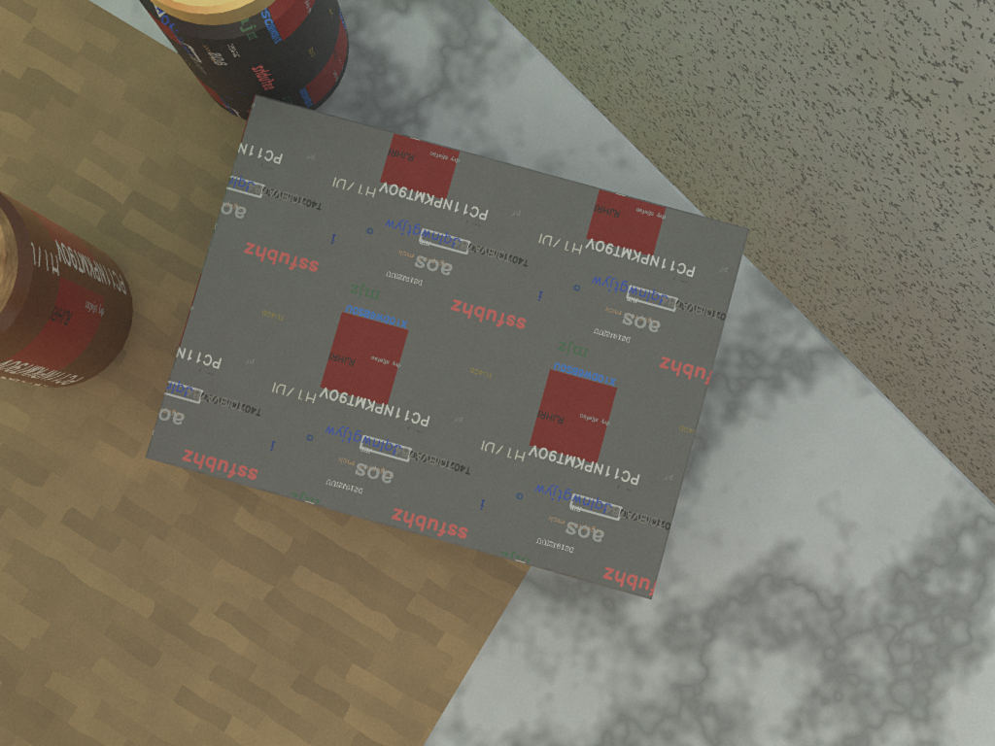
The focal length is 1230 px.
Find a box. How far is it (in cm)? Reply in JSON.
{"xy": [450, 346], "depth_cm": 50.4}
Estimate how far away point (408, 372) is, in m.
0.503
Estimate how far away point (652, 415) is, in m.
0.502
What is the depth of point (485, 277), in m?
0.507
